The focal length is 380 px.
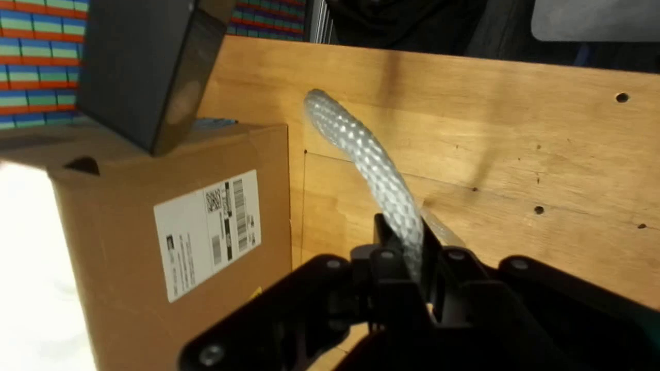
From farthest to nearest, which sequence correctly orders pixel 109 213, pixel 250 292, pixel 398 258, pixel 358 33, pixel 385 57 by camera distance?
pixel 358 33, pixel 250 292, pixel 385 57, pixel 109 213, pixel 398 258

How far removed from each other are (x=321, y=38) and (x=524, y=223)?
1.18 m

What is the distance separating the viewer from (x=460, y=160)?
0.44m

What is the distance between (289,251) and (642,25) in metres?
0.53

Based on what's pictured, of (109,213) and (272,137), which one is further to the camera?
(272,137)

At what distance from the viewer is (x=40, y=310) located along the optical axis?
338mm

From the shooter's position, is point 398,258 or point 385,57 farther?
point 385,57

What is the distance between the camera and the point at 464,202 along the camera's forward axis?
451 millimetres

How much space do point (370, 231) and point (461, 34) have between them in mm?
998

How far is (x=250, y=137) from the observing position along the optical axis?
471 millimetres

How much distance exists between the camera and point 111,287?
1.052ft

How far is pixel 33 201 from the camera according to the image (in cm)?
28.8

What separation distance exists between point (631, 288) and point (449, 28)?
1.07 m

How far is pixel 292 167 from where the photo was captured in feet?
1.83

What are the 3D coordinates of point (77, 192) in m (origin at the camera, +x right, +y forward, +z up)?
(-0.192, 0.286, -0.004)

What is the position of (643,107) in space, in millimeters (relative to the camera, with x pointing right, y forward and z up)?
(288, 350, 74)

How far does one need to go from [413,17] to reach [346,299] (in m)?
1.33

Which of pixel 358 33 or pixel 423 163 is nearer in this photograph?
pixel 423 163

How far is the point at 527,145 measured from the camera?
404 millimetres

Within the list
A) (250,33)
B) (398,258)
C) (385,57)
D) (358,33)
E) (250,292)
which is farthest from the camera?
(358,33)

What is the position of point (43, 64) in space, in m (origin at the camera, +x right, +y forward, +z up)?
(-0.520, 0.683, 0.224)

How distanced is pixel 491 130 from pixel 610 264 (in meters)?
0.18

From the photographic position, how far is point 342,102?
1.623 feet
